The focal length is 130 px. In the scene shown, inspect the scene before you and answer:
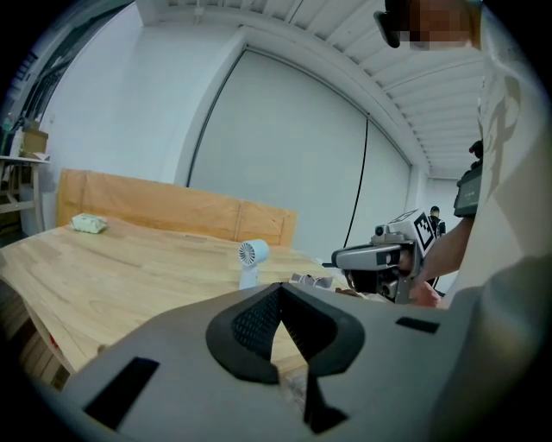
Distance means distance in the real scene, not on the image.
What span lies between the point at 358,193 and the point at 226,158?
147.3 centimetres

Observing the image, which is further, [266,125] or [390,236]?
[266,125]

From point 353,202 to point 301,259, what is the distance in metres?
1.101

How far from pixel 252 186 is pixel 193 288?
84.5cm

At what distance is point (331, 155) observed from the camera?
1211 millimetres

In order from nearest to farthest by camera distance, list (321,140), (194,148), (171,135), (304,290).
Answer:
(304,290)
(171,135)
(194,148)
(321,140)

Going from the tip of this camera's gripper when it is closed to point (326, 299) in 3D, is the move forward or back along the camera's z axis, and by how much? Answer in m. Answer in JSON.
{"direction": "back", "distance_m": 0.034}

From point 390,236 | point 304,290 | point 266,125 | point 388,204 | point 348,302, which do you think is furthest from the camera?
point 388,204

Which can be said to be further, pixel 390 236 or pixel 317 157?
pixel 317 157

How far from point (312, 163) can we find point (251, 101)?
783mm

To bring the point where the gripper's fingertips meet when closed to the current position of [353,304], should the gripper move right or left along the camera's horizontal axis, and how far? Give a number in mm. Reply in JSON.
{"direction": "right", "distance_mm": 38}

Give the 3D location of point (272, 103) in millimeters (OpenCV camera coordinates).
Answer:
(-44, -1043, 923)

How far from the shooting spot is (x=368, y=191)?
4.850 feet

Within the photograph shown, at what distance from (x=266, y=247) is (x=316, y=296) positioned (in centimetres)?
24.0

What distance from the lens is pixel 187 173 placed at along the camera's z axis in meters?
0.808

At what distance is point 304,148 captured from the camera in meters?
1.102

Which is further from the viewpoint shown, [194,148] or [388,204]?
[388,204]

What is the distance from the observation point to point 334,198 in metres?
1.306

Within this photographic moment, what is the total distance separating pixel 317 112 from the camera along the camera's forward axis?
107.8 centimetres

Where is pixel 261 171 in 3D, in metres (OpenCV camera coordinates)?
(-0.124, -0.400, 1.013)

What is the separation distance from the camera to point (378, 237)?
208mm

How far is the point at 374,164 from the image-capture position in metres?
1.459

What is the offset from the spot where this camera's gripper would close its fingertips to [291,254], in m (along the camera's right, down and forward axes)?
(0.080, 0.158, 0.688)

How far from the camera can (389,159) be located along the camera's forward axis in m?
1.583

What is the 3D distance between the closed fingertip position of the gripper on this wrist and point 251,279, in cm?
21.9

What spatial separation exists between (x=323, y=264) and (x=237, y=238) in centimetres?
107.0

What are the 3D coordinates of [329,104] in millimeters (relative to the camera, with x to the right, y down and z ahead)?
(586, -1287, 1103)
